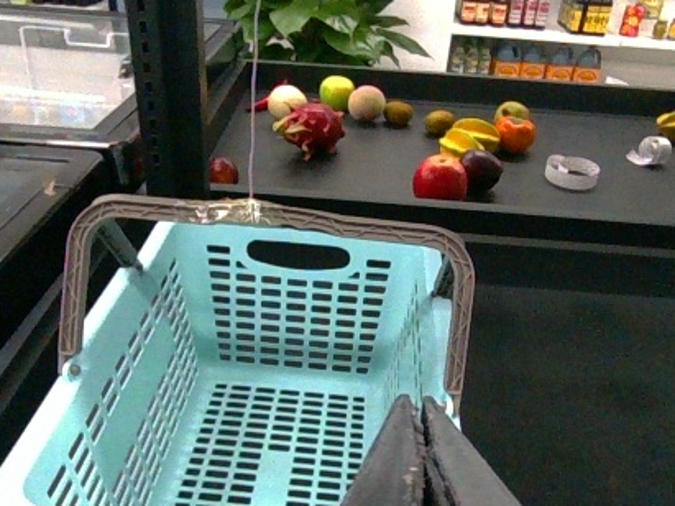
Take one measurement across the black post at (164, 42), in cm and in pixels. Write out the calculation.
True span ≈ 9.3 cm
Endpoints: (130, 44), (202, 40)
Apparent span = √((202 − 130)² + (44 − 40)²) = 72 px
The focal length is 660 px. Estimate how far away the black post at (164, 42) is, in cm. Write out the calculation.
Distance = focal length × true span / apparent span = 660 × 9.3 / 72 = 85.3 cm
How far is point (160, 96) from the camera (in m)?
0.865
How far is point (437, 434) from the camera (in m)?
0.088
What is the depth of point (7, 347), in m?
0.674
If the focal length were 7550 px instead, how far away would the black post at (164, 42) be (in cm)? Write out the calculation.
Distance = focal length × true span / apparent span = 7550 × 9.3 / 72 = 975.2 cm
